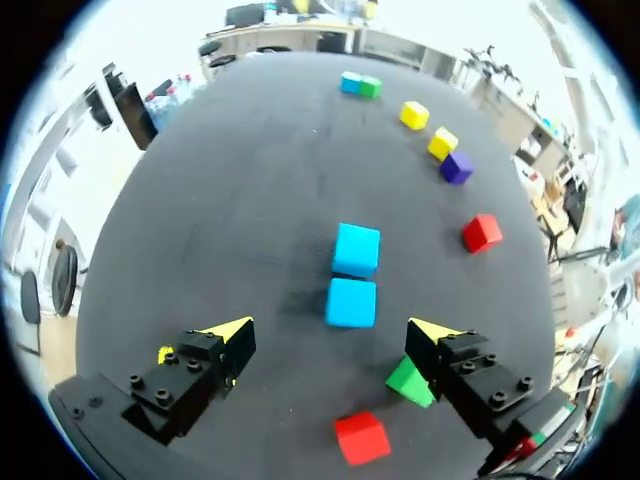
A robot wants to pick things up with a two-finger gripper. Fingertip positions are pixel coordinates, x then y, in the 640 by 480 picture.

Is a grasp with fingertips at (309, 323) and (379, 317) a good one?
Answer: Yes

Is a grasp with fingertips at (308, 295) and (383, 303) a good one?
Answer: Yes

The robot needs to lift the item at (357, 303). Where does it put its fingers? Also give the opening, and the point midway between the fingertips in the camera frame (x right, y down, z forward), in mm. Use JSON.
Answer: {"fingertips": [[309, 304], [380, 309]], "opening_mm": 54, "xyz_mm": [12, 47, 152]}

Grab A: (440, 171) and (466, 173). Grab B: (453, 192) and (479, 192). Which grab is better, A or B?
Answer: A

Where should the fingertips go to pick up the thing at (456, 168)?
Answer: [[427, 156], [477, 189]]

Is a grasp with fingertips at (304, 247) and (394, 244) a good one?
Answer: Yes

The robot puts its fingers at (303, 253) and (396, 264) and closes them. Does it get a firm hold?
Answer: Yes

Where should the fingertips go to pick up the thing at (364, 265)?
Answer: [[319, 250], [383, 262]]

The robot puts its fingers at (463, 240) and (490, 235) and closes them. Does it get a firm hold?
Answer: Yes

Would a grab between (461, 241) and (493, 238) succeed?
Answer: Yes

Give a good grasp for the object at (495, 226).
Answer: [[469, 213], [484, 264]]

